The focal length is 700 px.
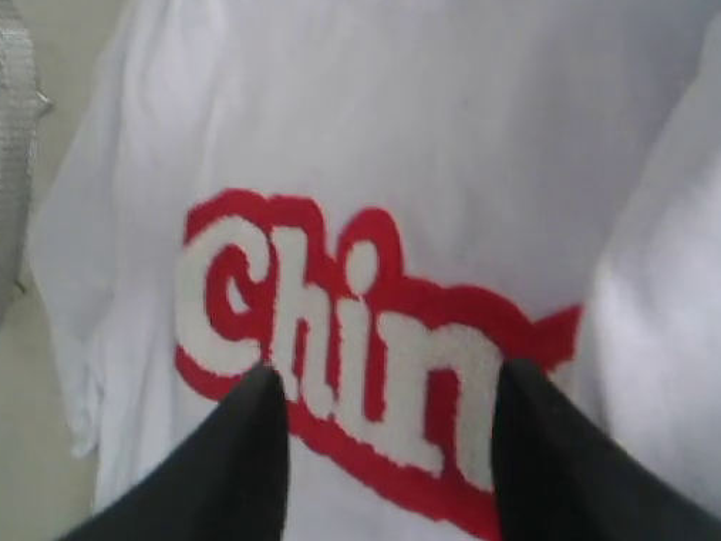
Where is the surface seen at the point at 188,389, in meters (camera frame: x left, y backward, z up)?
(0.077, -0.321, -0.053)

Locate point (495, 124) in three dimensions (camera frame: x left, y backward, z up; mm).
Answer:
(-39, -198, 42)

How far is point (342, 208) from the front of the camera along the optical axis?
0.829 feet

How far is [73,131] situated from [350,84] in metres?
0.262

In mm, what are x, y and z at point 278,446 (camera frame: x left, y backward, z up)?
(12, -108, -26)

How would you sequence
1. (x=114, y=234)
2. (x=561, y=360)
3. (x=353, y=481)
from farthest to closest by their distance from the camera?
(x=114, y=234) > (x=353, y=481) > (x=561, y=360)

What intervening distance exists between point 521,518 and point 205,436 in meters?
0.043

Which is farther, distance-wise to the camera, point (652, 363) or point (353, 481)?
point (353, 481)

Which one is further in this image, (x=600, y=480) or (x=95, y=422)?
(x=95, y=422)

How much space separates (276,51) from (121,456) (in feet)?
0.715

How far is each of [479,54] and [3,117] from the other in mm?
356

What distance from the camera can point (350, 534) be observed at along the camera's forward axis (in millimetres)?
243

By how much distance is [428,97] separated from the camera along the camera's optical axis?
8.65 inches

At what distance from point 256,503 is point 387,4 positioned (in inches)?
7.41

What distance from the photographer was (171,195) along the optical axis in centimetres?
33.8

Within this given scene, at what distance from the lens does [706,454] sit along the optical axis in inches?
5.60

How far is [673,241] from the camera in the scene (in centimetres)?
15.0

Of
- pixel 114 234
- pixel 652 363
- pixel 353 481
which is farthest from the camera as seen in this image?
pixel 114 234

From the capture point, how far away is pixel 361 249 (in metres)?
0.242

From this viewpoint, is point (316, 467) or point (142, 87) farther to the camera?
point (142, 87)

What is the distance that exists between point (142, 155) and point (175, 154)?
0.094 ft

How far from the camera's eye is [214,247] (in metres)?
0.312

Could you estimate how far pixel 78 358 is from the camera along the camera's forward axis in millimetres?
411
